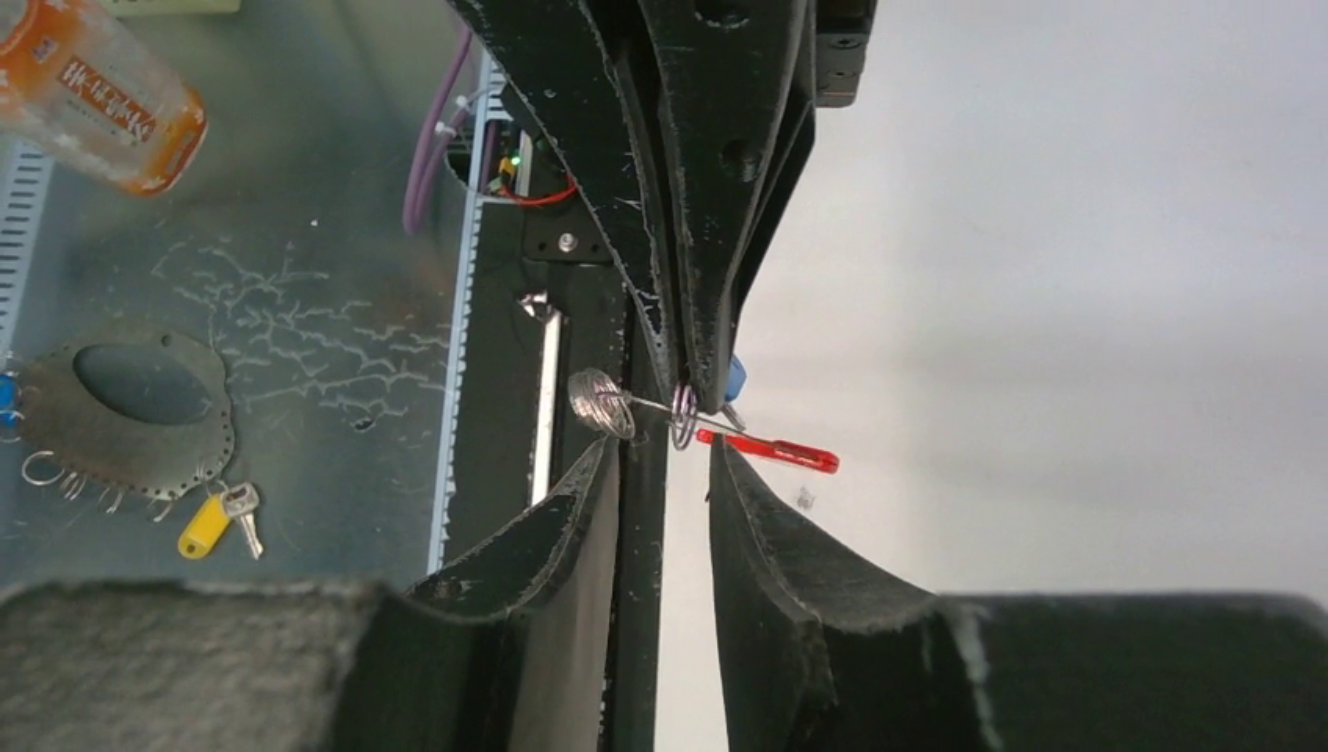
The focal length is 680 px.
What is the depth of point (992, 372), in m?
0.500
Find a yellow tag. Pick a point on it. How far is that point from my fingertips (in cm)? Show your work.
Where the fingertips would meet: at (662, 453), depth ~ 14.9 cm
Yellow tag: at (209, 524), depth ~ 47.1 cm
Ahead = object depth - fingertip depth = 47.1 - 14.9 = 32.2 cm
Right of the fingertips ~ -32.3 cm
Down from the fingertips ~ 8.7 cm
Distance = sqrt(ahead**2 + right**2 + down**2) = sqrt(32.2**2 + (-32.3)**2 + 8.7**2) = 46.4 cm
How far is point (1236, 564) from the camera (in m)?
0.472
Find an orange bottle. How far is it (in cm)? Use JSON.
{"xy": [99, 102], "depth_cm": 43.8}
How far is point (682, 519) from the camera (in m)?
0.481
